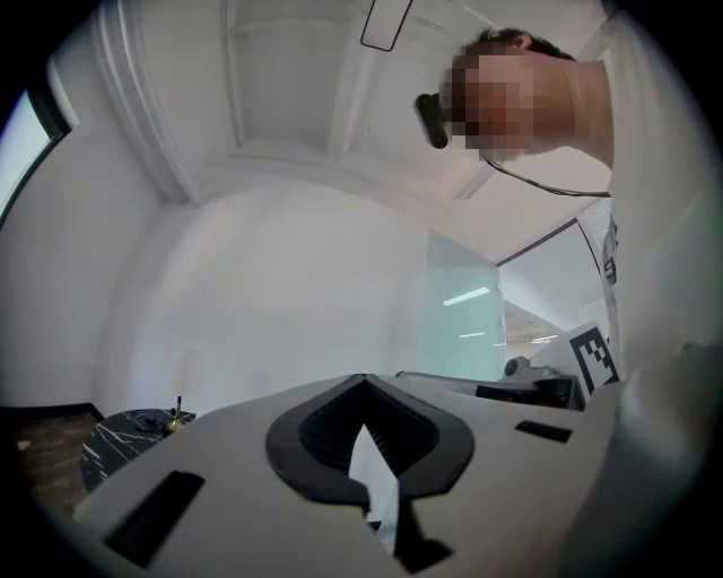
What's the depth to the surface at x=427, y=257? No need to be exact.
About 51 in from the camera.

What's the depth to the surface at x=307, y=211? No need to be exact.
About 47 in from the camera.

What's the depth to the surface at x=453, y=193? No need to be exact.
About 78 in from the camera.

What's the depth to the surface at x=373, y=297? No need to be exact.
About 43 in from the camera.

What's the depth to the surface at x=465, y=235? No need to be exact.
About 73 in from the camera.

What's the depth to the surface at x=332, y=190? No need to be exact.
About 52 in from the camera.

